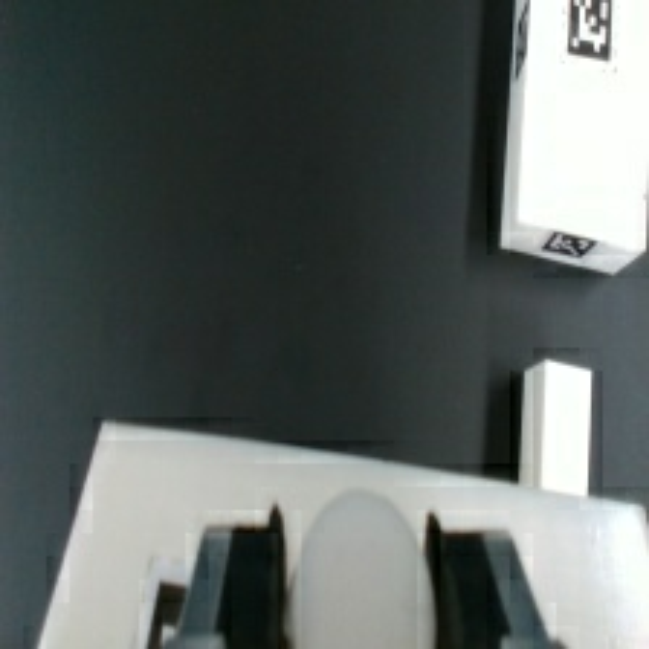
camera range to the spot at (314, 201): 257 millimeters
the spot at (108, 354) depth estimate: 259 millimeters
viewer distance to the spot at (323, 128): 261 millimeters
